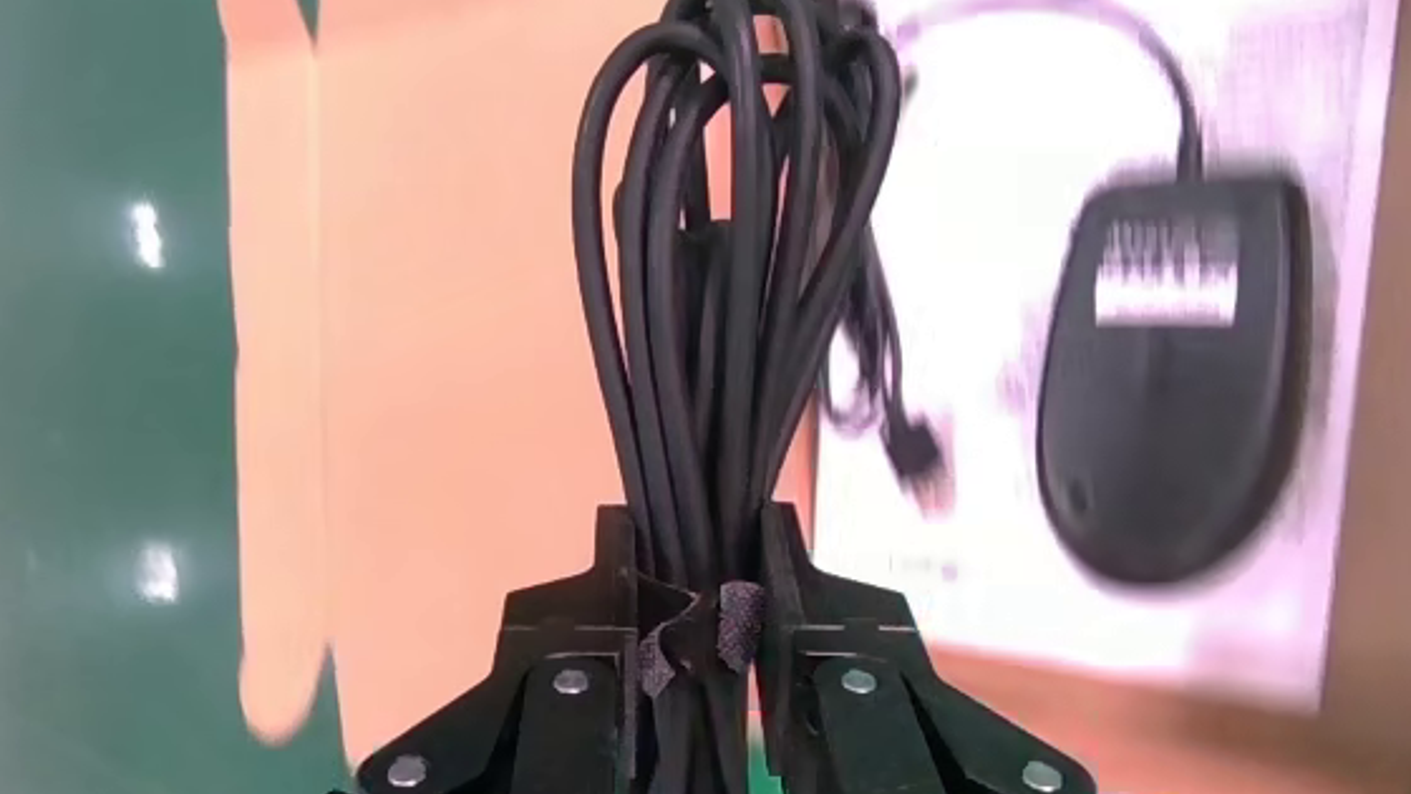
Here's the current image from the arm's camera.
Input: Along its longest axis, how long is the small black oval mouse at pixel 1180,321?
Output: Approximately 10.2 cm.
